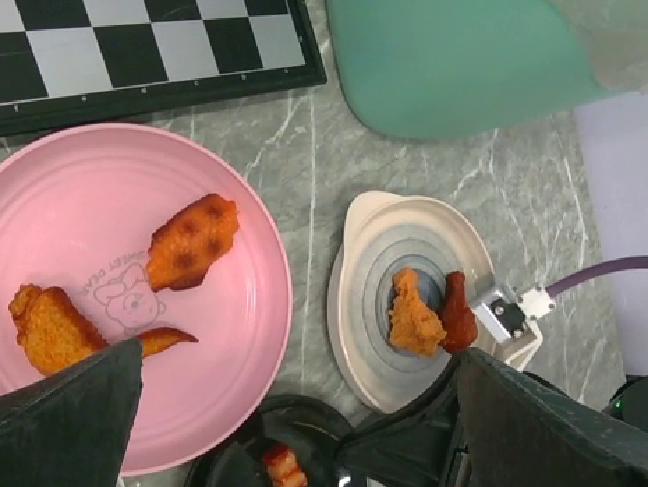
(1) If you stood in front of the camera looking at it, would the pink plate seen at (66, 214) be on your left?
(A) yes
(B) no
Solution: (B) no
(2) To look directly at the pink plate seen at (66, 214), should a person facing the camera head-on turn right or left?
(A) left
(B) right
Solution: (B) right
